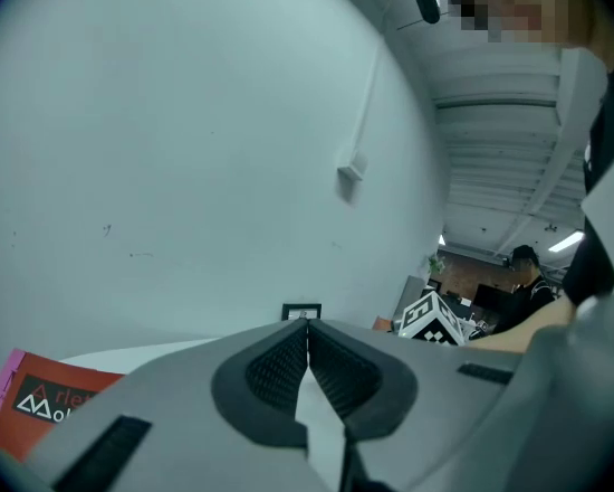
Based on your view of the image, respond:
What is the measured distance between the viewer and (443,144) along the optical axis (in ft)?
4.324

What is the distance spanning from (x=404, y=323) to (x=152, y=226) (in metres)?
0.448

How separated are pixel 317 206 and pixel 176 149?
363 millimetres

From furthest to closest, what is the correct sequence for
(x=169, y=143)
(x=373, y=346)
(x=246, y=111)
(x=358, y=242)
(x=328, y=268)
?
(x=358, y=242) > (x=328, y=268) > (x=246, y=111) > (x=169, y=143) > (x=373, y=346)

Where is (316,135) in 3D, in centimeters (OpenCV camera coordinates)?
(2.7, -29.9, 40.7)

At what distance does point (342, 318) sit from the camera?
0.709 meters

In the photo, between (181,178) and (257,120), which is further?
(257,120)

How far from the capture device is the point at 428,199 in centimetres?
114.3

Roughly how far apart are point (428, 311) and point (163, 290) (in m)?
0.455

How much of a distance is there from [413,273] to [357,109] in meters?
1.284

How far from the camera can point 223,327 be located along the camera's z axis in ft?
1.241

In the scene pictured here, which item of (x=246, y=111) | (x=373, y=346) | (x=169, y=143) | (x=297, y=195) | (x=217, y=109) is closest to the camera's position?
(x=373, y=346)

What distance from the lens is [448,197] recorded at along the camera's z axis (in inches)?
69.60

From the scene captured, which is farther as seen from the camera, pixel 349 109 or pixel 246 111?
pixel 349 109

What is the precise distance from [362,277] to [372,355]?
2.319 ft

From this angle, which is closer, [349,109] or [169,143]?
[169,143]

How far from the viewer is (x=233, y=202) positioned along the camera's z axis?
0.329 metres

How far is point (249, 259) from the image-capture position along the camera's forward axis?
38.3 cm

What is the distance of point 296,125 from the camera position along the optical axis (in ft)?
1.196

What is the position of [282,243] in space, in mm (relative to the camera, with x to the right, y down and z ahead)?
(-62, -7, 429)

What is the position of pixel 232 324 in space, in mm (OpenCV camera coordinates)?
(-190, 205, 393)

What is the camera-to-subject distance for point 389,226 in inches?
30.72

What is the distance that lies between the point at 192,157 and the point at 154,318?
1.120 ft
